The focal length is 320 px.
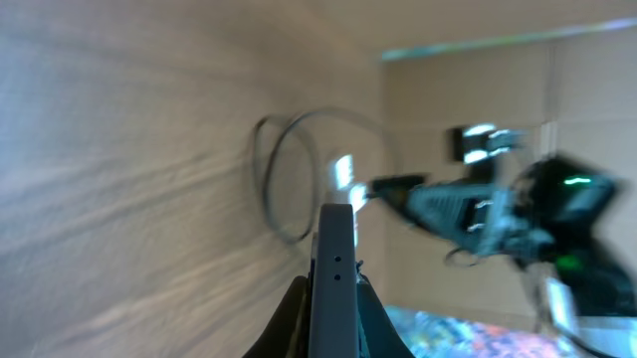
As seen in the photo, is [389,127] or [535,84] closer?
[535,84]

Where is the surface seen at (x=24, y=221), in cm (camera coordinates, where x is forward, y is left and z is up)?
(21.0, 19.4, -2.7)

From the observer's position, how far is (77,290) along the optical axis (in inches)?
9.39

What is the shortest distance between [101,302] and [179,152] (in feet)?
0.478

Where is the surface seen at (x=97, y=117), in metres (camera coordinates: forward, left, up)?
(0.250, 0.173, 0.048)

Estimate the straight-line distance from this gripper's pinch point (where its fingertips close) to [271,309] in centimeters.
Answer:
41.5

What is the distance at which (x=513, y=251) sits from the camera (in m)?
0.342

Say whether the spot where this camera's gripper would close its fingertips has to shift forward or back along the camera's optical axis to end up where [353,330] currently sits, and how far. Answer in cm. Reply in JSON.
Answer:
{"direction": "back", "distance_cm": 2.7}

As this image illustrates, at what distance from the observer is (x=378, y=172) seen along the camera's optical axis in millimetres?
979

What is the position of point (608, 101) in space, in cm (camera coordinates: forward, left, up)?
(77.4, -69.9, 18.8)

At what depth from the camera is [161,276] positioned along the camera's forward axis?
304mm

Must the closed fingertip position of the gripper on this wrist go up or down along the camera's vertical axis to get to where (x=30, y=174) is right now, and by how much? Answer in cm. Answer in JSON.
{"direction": "up", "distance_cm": 3.7}

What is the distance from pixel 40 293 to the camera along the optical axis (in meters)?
0.218

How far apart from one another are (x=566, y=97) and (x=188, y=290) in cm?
95.4

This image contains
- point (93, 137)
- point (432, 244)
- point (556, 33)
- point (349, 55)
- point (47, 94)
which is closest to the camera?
point (47, 94)

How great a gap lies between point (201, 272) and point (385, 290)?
85.9 cm

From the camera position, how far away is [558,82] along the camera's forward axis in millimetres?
813

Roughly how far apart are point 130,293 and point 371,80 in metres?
0.794

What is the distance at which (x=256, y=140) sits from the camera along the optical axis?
0.433 meters

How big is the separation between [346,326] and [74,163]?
25.4 cm

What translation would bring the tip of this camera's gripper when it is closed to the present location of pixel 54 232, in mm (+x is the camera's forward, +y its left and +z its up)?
(130, 186, -3)

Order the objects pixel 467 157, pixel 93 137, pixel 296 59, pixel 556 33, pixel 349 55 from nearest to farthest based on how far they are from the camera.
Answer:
pixel 93 137, pixel 467 157, pixel 296 59, pixel 349 55, pixel 556 33

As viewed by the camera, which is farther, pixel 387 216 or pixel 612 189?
pixel 387 216

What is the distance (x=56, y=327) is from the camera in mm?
227

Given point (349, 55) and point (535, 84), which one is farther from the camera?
point (535, 84)

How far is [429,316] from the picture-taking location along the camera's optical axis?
3.494 feet

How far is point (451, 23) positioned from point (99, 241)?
78.2cm
